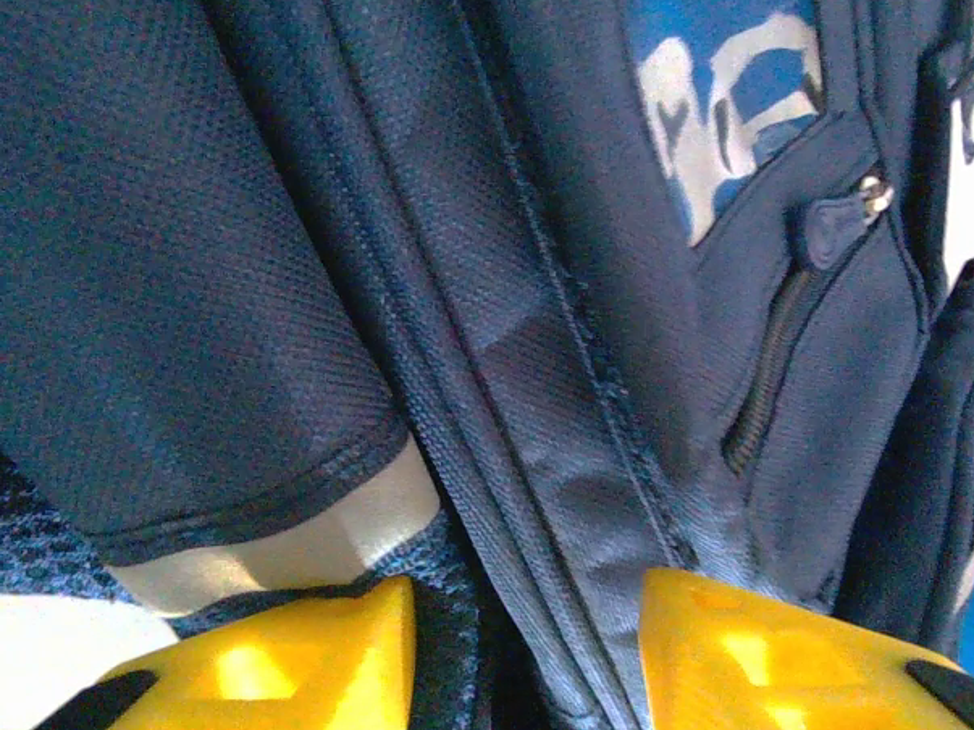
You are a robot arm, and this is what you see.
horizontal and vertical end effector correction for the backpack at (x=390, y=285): 2 cm to the left, 5 cm up
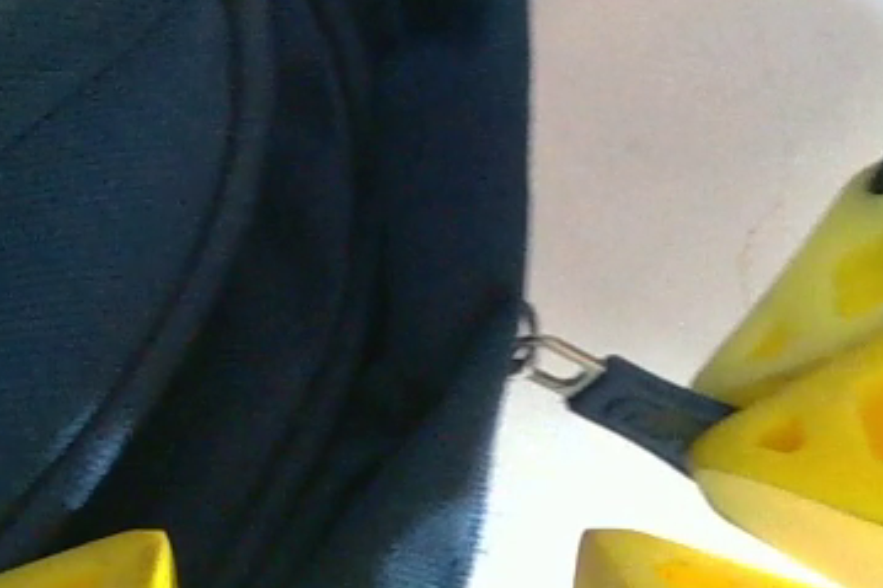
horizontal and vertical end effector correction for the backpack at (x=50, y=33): 4 cm to the left, 4 cm up
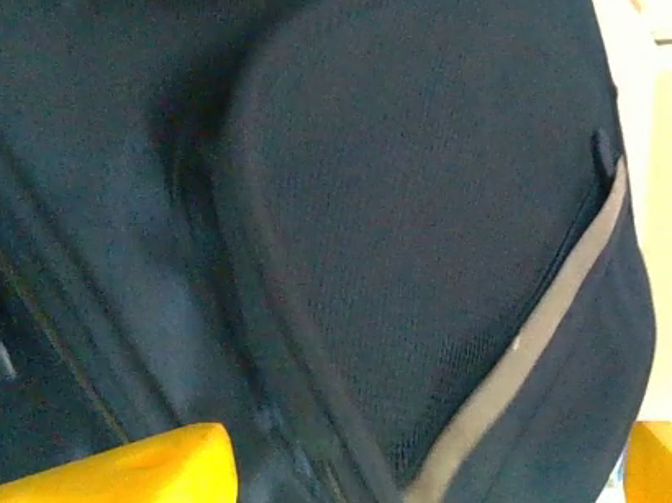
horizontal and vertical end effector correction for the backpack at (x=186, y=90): 5 cm to the left, 3 cm up
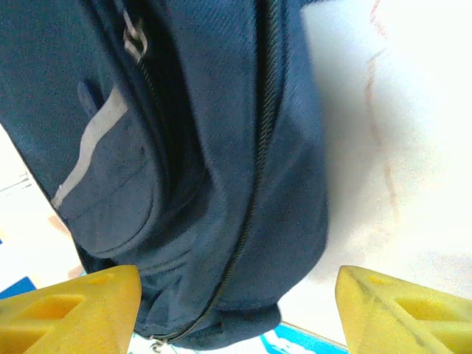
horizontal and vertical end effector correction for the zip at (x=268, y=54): 1 cm to the right, 7 cm up
